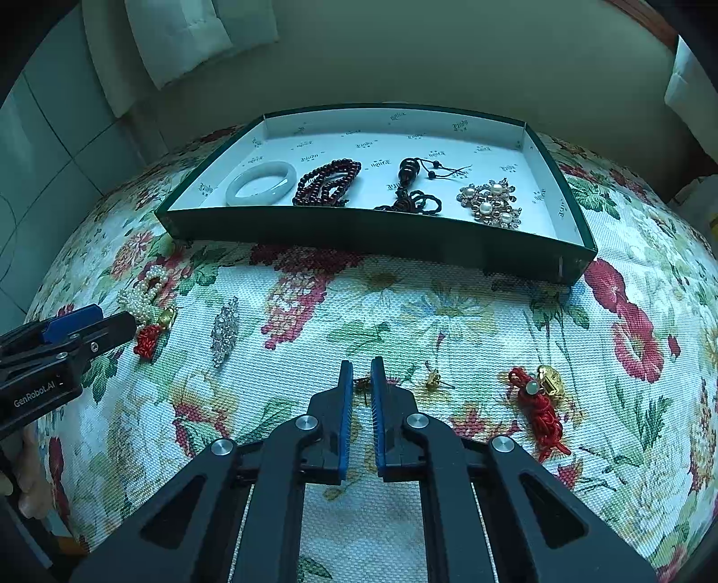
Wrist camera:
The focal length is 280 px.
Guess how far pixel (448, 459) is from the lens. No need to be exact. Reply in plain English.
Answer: 6 cm.
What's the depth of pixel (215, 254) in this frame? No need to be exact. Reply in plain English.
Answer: Depth: 19 cm.
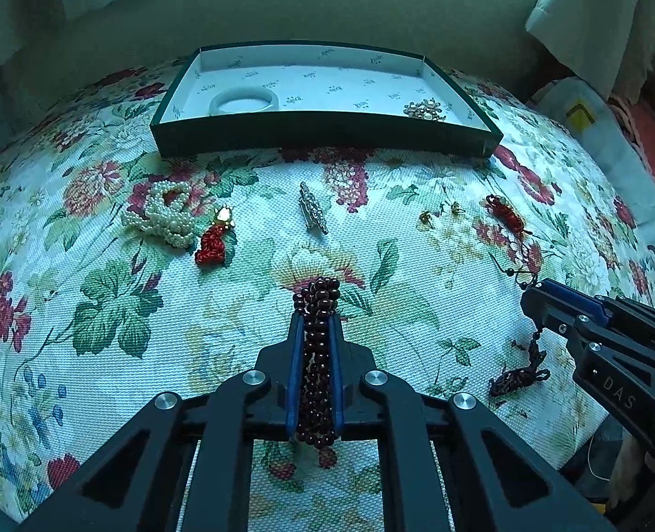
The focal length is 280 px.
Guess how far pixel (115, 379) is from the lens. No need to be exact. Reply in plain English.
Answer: 12 cm.
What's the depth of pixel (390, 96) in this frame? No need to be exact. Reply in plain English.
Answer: Depth: 29 cm.
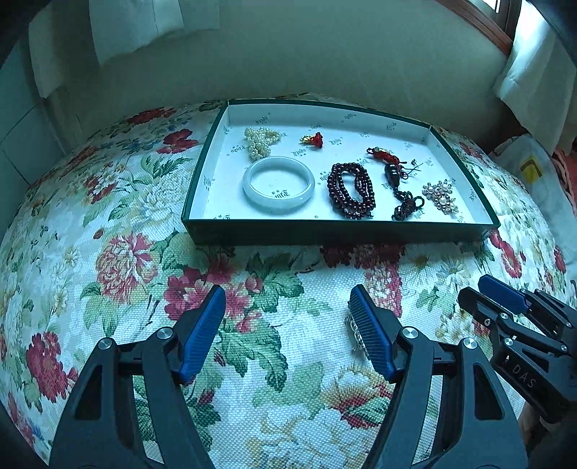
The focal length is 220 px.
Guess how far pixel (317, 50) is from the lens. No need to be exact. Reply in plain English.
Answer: 36 cm.
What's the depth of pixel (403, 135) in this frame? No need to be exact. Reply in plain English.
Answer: Depth: 31 cm.
